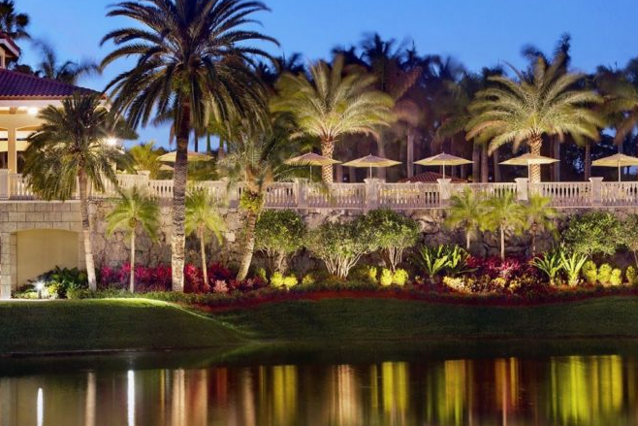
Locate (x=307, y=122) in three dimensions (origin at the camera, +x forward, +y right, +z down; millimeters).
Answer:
(50432, -546, -4405)

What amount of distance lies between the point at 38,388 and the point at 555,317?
64.3 feet

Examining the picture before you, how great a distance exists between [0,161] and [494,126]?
2686cm

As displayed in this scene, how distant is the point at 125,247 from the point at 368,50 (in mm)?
26661

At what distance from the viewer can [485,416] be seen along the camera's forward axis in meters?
18.6

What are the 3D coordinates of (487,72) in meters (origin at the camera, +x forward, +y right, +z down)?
(61.56, 10.00, -8.36)

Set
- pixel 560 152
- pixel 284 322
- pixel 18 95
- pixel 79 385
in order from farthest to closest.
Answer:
pixel 560 152
pixel 18 95
pixel 284 322
pixel 79 385

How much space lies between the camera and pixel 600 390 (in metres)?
21.9

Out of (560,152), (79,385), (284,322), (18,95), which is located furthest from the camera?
(560,152)

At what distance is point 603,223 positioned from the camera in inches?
1582

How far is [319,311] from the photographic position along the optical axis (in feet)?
115

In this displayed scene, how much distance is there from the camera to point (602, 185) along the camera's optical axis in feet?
137

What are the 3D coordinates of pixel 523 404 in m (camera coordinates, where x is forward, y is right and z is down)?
(20.01, 3.96, 3.71)

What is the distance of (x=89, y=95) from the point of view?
3558 cm

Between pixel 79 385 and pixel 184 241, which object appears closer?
pixel 79 385

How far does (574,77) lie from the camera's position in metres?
49.7

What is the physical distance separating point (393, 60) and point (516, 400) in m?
42.5

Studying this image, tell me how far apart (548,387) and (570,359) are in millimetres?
5867

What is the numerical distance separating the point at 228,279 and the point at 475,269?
9394 mm

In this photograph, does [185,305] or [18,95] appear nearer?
[185,305]

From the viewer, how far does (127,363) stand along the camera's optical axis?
88.8ft

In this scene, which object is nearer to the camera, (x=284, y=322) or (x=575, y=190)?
(x=284, y=322)

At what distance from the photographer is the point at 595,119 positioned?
167 feet
